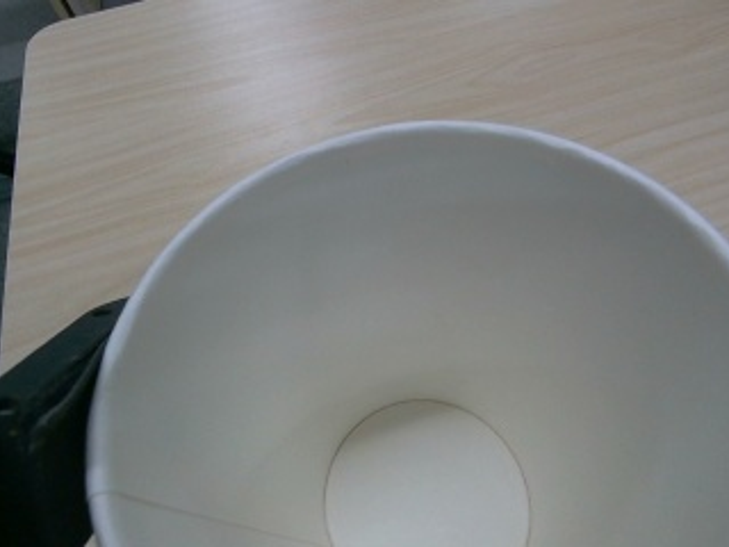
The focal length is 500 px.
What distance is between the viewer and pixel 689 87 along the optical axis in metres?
0.24

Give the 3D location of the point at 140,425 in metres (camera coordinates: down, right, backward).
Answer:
(0.022, -0.032, -0.070)

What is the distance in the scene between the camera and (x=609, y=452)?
8.8 cm

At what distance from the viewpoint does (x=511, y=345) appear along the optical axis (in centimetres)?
10.4

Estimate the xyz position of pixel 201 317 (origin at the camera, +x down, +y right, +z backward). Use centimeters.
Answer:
(0.7, -2.7, -8.0)

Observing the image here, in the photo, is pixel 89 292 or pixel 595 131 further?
pixel 595 131

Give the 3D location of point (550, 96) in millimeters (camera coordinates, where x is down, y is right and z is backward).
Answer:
(-87, 92, -246)

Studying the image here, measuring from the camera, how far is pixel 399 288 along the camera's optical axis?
0.10 metres

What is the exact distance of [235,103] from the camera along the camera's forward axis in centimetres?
25.6

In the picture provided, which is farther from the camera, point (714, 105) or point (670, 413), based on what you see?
point (714, 105)

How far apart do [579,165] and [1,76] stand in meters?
1.61

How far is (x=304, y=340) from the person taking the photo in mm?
100

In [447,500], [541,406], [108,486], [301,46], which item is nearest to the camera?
[108,486]

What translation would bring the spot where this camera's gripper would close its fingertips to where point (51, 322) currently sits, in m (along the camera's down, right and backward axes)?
(0.012, -0.133, -0.081)

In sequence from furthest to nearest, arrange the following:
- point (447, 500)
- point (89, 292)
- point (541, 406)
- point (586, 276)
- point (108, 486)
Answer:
1. point (89, 292)
2. point (447, 500)
3. point (541, 406)
4. point (586, 276)
5. point (108, 486)

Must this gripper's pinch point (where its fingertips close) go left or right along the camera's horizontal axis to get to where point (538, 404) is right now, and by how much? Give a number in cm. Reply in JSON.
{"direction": "right", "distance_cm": 2.9}

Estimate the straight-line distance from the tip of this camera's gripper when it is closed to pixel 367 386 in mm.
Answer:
25

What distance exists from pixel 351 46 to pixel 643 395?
249 millimetres

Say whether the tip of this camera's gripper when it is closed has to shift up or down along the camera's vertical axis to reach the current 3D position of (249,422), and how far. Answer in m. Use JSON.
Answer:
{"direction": "down", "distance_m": 0.021}

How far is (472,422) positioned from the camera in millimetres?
134

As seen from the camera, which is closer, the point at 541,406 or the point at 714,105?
the point at 541,406

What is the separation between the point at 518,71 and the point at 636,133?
2.62 inches

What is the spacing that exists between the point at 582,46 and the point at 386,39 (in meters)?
0.10

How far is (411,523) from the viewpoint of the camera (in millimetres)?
124

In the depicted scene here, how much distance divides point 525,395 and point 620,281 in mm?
39

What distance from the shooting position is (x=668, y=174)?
216 mm

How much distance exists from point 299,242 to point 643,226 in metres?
0.05
